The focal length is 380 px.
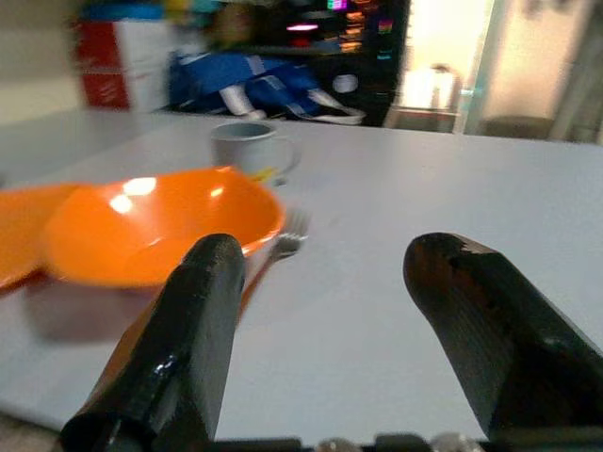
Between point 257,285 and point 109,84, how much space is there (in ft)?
2.73

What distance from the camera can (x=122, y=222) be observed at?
0.35 metres

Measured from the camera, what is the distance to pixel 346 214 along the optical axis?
16.34 inches

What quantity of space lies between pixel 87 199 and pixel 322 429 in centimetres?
27.5

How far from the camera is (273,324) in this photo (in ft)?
0.88

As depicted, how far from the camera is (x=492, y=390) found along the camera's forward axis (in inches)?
2.75

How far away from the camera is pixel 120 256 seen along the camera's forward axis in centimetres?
33.6

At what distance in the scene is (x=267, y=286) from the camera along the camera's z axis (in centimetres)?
30.6

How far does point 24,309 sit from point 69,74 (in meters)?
0.84

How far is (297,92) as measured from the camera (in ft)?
3.06

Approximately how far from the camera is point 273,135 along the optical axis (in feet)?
1.47

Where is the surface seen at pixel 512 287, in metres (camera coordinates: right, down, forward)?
(0.038, 0.012, 0.069)

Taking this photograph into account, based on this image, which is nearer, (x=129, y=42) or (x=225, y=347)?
(x=225, y=347)

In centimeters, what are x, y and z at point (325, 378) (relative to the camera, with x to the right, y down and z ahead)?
(1.5, 9.4, 22.8)

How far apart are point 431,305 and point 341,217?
1.038 feet

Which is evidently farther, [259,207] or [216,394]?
[259,207]

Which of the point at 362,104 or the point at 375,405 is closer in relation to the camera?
the point at 375,405

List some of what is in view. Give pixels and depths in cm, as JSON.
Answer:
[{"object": "bowl", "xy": [150, 235], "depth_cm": 35.5}, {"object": "fork", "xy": [287, 245], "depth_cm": 35.3}]
